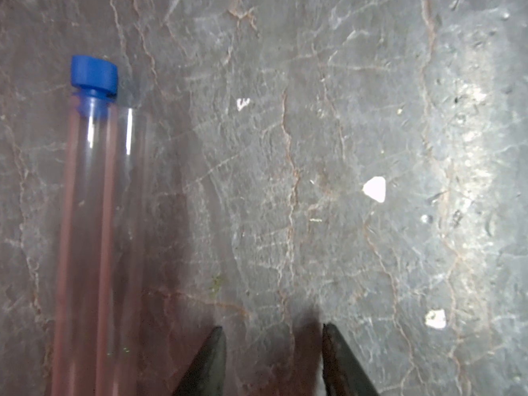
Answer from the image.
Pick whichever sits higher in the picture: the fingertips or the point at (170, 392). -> In the picture, the fingertips appear higher than the point at (170, 392).
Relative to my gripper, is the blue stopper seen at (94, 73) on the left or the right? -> Hmm, left.
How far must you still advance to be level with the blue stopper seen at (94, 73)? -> Around 0.042 m to go.
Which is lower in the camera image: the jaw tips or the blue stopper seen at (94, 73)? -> In the camera image, the jaw tips appear lower than the blue stopper seen at (94, 73).
